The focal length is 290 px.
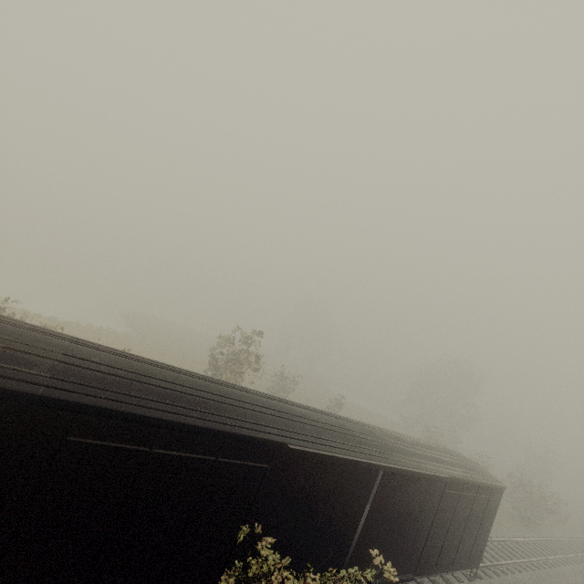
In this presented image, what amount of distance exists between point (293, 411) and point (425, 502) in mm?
6088

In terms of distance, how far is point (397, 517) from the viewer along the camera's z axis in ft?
30.5

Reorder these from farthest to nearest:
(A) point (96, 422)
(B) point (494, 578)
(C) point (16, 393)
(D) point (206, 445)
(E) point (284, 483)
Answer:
1. (B) point (494, 578)
2. (E) point (284, 483)
3. (D) point (206, 445)
4. (A) point (96, 422)
5. (C) point (16, 393)

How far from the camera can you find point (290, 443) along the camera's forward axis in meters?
6.80

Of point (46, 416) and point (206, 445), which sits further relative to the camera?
point (206, 445)

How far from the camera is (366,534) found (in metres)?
8.60

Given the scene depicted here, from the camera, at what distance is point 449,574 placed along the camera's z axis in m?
13.5

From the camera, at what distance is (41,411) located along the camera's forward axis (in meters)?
4.38

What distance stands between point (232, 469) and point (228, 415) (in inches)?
41.4

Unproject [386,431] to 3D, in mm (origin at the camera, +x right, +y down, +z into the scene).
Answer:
(3977, 5860, 12297)

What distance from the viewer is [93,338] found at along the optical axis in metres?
25.2

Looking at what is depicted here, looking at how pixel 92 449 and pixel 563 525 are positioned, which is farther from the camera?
pixel 563 525

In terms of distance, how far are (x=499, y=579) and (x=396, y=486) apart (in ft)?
42.6

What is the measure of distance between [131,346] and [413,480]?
2657cm

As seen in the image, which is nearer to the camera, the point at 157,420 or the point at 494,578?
the point at 157,420

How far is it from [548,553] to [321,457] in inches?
1113

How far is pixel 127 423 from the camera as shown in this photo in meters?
5.00

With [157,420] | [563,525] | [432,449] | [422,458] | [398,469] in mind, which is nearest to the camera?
[157,420]

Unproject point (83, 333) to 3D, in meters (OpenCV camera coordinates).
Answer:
(-17.63, 3.51, 24.69)

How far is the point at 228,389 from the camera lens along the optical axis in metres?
7.94
